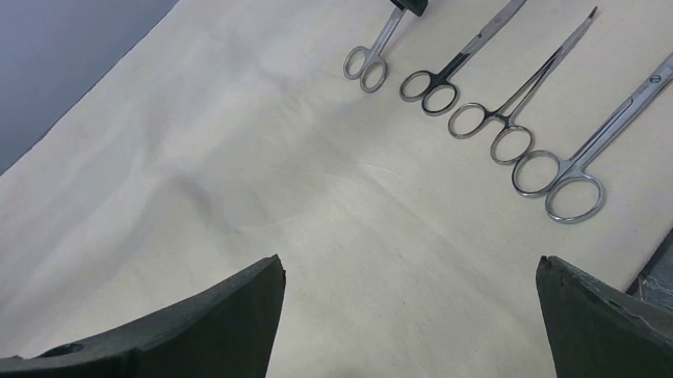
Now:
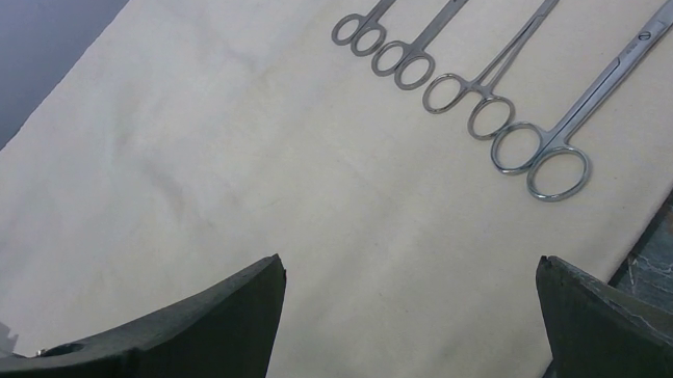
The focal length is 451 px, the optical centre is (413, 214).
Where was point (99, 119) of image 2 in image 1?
[128, 128]
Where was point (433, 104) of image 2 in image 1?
[457, 130]
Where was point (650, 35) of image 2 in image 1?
[660, 79]
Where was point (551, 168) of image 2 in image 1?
[568, 193]
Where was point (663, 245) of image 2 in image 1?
[670, 267]
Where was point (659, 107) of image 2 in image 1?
[669, 143]
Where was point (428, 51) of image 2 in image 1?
[453, 81]
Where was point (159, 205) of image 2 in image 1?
[187, 211]
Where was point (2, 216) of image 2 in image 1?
[26, 215]
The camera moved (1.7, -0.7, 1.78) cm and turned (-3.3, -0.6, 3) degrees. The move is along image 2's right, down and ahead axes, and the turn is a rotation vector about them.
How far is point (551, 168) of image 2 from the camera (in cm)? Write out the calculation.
In image 1: (568, 193)
Lens distortion: small
With the camera's turn undone = (568, 193) rotated by (3.3, 0.6, -3) degrees = (572, 158)
Disparity in x = 572 − 551 = 21 px
Pixels from centre = 572 − 413 = 159 px
Depth = (focal length × move right − pixels from centre × move ahead) ÷ disparity = (451 × 1.7 − 159 × 1.78) ÷ 21 = (766.7 − 283.02) ÷ 21 = 483.68 ÷ 21 = 23.0 cm
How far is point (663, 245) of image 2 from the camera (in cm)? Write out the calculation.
In image 1: (670, 267)
Lens distortion: small
With the camera's turn undone = (670, 267) rotated by (3.3, 0.6, -3) degrees = (677, 227)
Disparity in y = 227 − 245 = -18 px
Pixels from centre = 227 − 214 = 13 px
Depth = (focal length × move down − pixels from centre × move ahead) ÷ disparity = (451 × (-0.7) − 13 × 1.78) ÷ (-18) = (-315.7 − 23.14) ÷ (-18) = -338.84 ÷ (-18) = 18.8 cm
